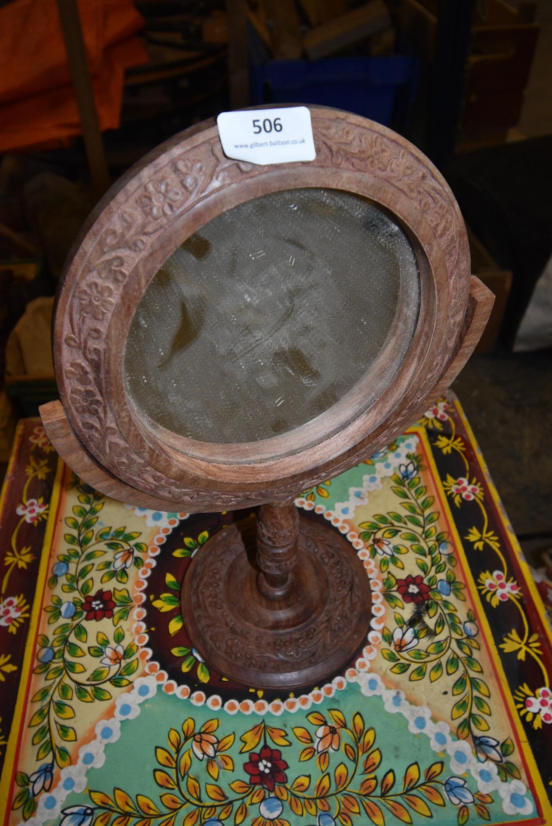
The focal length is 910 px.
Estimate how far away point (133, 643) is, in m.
0.702
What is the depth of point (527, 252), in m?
1.160
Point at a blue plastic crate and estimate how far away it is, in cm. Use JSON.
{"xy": [339, 84], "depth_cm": 127.4}
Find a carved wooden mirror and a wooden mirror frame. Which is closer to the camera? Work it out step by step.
Carved wooden mirror: at (263, 362), depth ≈ 54.2 cm
Wooden mirror frame: at (163, 229), depth ≈ 45.5 cm
Comparison: 45.5 < 54.2
Closer: wooden mirror frame
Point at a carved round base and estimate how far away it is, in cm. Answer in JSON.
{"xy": [282, 623], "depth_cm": 72.1}
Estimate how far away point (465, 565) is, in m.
0.747
